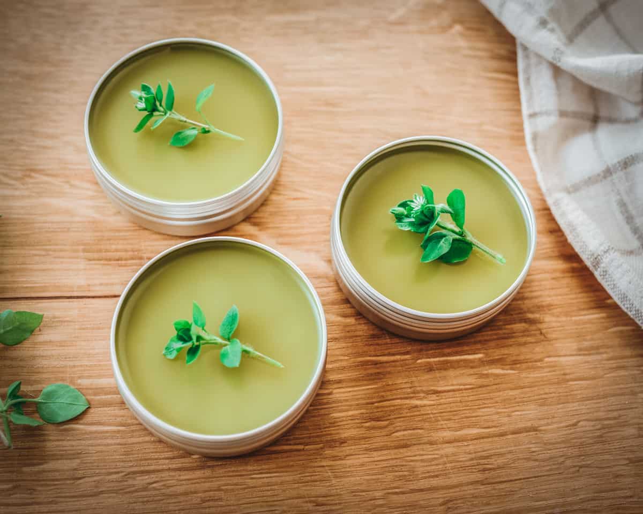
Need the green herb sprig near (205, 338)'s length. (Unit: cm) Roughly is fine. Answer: 3 centimeters
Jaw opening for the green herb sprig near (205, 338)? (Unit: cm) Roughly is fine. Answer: 2 centimeters
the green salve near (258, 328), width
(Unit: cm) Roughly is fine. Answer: 6 centimeters
